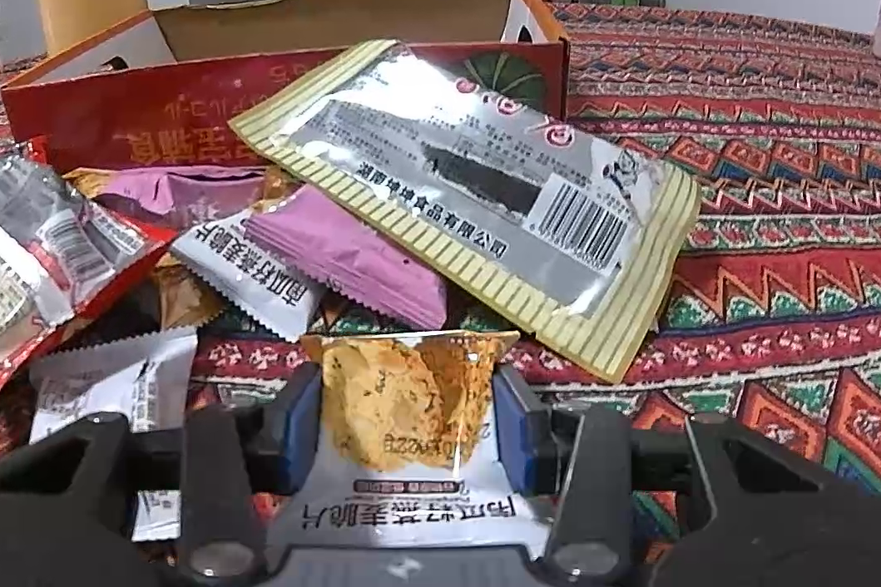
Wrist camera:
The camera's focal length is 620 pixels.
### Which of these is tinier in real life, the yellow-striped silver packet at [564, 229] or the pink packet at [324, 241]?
The pink packet

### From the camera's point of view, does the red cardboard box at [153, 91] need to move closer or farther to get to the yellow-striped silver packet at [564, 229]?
Closer

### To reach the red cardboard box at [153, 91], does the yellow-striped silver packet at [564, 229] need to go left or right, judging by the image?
Left

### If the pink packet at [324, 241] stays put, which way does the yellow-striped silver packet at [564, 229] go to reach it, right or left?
Left

